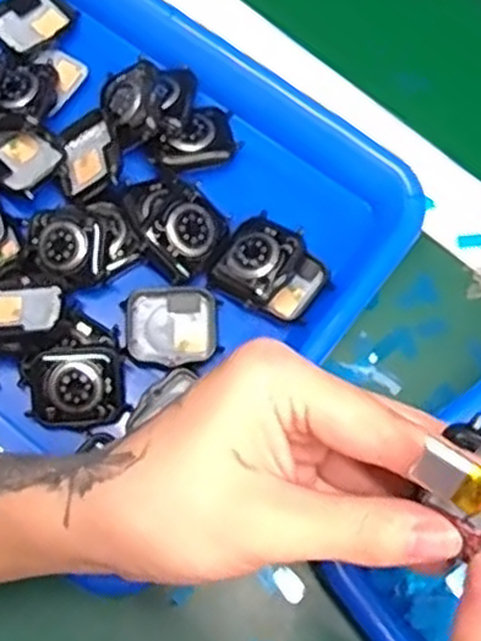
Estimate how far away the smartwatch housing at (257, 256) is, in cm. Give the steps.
Endpoints: (280, 225), (234, 298)
Physical span ~ 4.2 cm
Span in pixels = sqrt((280 - 234)**2 + (298 - 225)**2) = 86 px
Focal length ~ 810 px
Distance from the camera = focal length * physical span / span in pixels = 810 * 4.2 / 86 = 39.6 cm
